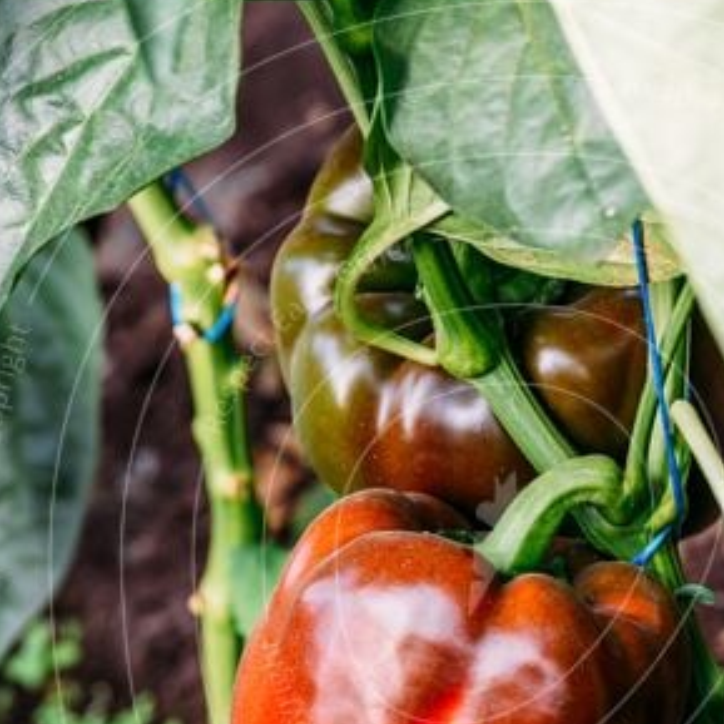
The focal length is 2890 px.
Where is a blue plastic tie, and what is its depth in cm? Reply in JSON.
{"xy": [657, 397], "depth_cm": 55.4}
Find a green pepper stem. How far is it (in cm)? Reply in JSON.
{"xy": [214, 592], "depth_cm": 72.1}
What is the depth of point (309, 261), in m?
0.61
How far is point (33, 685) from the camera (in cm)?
94.1
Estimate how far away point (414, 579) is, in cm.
53.4
